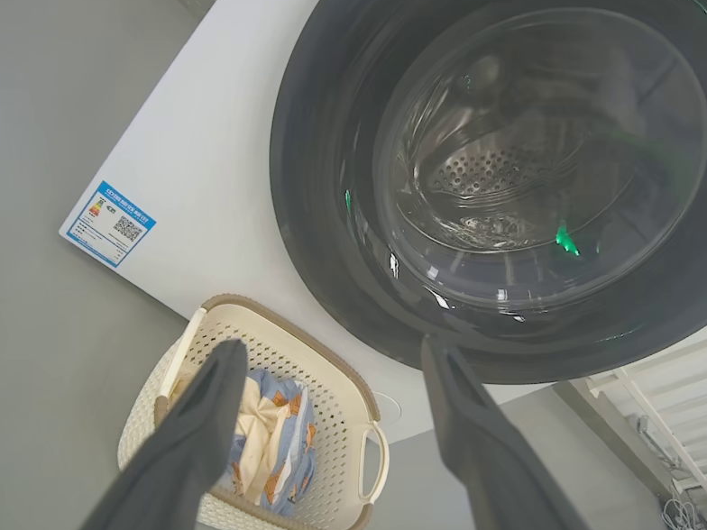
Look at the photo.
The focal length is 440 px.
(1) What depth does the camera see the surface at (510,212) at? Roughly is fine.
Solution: 19in.
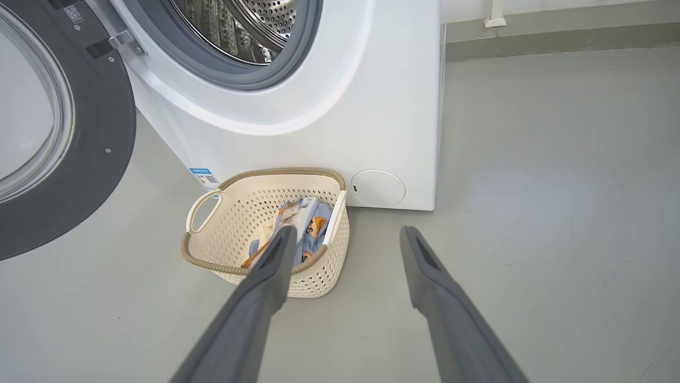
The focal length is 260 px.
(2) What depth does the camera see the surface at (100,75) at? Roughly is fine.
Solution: 15in.
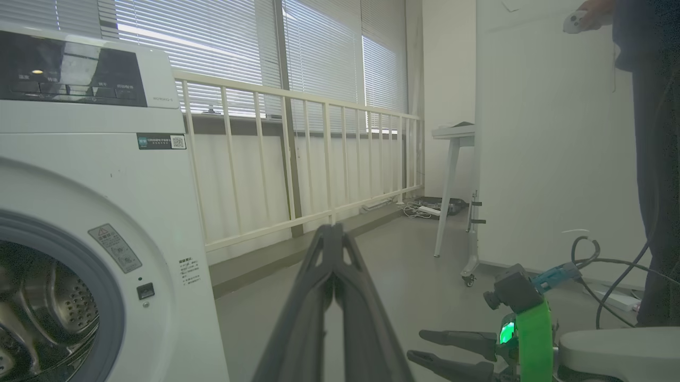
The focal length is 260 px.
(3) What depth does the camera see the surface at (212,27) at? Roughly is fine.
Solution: 47in.
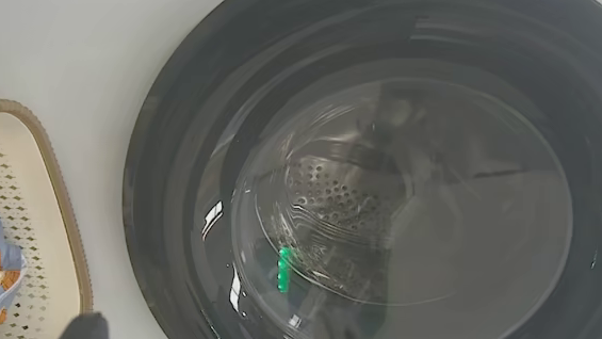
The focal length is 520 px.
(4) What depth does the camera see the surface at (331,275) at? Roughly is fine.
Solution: 22in.
